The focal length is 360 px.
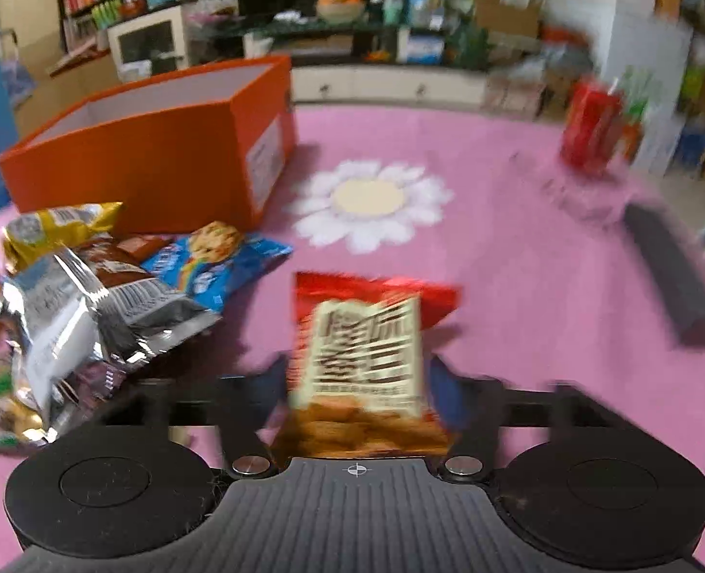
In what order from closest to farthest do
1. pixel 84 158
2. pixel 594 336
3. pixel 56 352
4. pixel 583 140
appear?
pixel 56 352
pixel 594 336
pixel 84 158
pixel 583 140

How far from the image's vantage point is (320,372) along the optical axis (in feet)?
0.398

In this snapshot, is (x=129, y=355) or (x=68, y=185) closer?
(x=129, y=355)

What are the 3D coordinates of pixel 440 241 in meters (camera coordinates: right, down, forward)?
(0.063, -0.032, 0.251)

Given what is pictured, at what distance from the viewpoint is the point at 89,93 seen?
1.096 metres

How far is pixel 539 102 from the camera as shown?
1281 mm

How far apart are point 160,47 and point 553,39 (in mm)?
1899

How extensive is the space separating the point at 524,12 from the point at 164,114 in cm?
166.4

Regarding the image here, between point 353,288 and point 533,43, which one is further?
point 533,43

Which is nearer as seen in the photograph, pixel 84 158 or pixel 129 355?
pixel 129 355

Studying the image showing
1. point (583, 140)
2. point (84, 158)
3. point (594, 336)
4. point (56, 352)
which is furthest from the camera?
point (583, 140)

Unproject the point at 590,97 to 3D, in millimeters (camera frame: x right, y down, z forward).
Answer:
(244, -192, 272)

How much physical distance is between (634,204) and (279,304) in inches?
12.28

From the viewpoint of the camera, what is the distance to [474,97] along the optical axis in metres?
1.328

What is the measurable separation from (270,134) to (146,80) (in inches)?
8.30

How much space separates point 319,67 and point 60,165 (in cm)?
135.6

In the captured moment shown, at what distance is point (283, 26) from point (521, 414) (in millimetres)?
1703

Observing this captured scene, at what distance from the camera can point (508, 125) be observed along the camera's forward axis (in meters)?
0.432

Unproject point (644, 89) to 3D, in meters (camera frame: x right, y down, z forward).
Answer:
(1.414, -0.942, 1.109)

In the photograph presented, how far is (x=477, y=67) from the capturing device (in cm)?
122.2

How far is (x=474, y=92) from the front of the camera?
1310 millimetres

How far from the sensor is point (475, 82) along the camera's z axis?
1.278m

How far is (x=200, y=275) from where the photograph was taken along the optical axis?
0.624 ft
